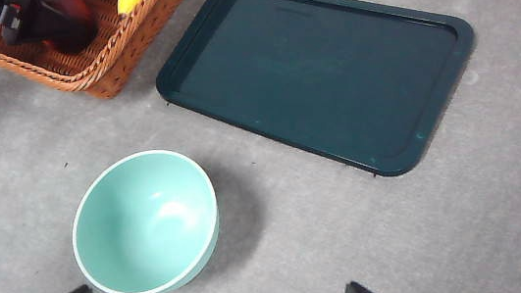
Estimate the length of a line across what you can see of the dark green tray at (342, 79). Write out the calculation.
True size ≈ 26.5 cm
Edge pixels: (194, 21), (443, 104)
Apparent size = √((443 - 194)² + (104 - 21)²) = 262 px
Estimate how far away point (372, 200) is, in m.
0.352
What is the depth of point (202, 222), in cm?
38.7
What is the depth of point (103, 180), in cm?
37.1
